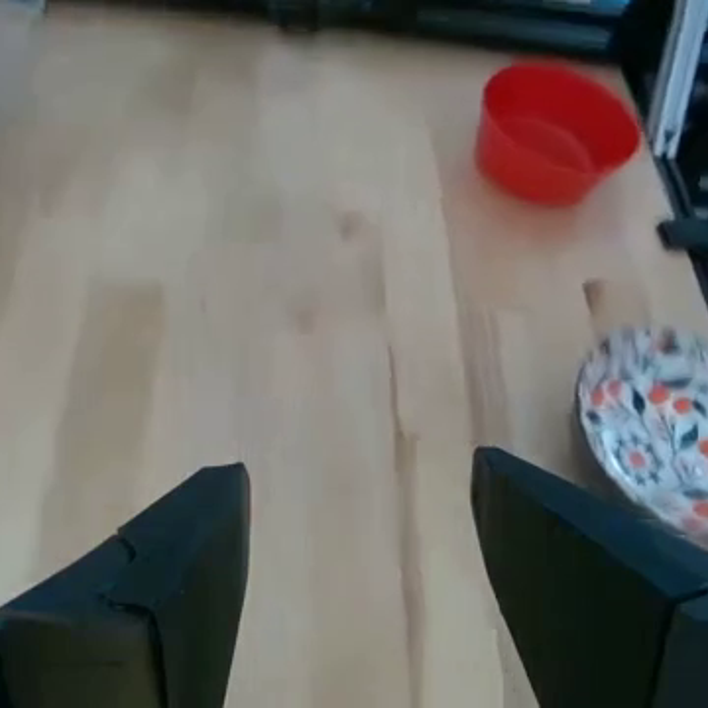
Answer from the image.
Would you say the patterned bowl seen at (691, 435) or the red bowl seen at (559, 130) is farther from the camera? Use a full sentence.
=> Seen from the camera, of the patterned bowl seen at (691, 435) and the red bowl seen at (559, 130) the further one is the red bowl.
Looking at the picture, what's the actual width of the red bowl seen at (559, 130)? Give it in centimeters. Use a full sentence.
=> The breadth of the red bowl seen at (559, 130) is about 11.3cm.
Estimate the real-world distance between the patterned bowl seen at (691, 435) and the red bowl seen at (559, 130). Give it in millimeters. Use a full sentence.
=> The red bowl seen at (559, 130) lies at a distance from the patterned bowl seen at (691, 435) of about 271mm.
